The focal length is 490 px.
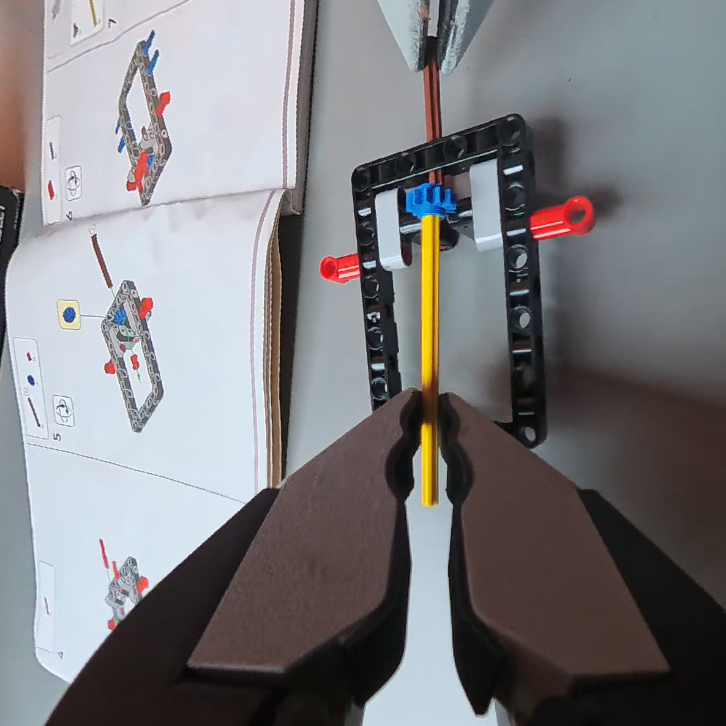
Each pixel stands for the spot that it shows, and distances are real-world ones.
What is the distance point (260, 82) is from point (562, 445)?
0.610 feet

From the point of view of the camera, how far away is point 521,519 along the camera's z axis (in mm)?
82

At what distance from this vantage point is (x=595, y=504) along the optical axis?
0.273 feet

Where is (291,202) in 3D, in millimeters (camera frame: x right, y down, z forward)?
(-25, -59, 210)

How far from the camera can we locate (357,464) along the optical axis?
0.10 m

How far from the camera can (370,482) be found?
9.5cm

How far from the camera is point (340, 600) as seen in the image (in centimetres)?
7.0

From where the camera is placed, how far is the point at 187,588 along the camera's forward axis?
75mm

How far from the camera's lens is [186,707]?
5.8 centimetres

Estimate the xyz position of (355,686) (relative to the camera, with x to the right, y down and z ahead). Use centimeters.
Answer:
(-0.1, 4.7, 6.5)

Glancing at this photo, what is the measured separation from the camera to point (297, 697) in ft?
0.19

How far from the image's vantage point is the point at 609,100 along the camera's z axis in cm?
14.6

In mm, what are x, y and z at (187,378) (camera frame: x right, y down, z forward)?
(-78, 11, 240)

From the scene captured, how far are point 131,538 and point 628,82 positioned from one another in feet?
0.93
